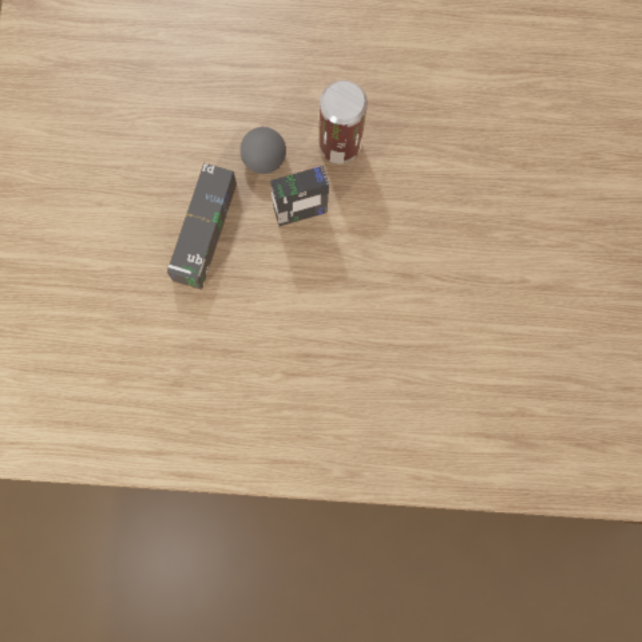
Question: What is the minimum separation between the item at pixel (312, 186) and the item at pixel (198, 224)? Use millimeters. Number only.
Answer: 53

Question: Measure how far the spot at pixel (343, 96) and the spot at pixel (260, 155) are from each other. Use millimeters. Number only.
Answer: 132

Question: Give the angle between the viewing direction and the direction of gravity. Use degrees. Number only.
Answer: 11

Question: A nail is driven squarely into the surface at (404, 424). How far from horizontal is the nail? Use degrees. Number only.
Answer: 90

